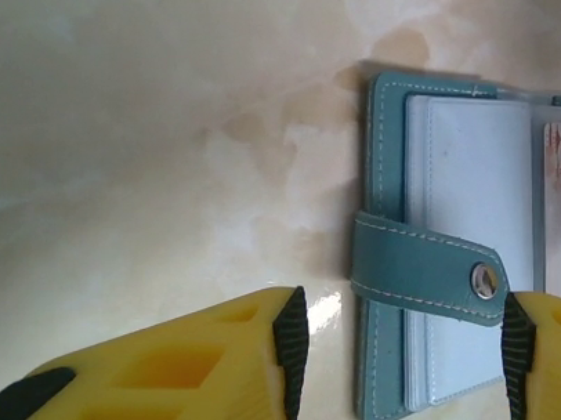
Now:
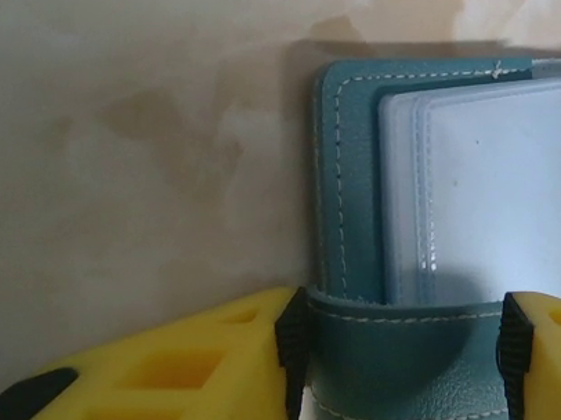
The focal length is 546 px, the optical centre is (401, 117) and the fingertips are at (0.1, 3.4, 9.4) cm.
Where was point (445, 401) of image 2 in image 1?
[435, 291]
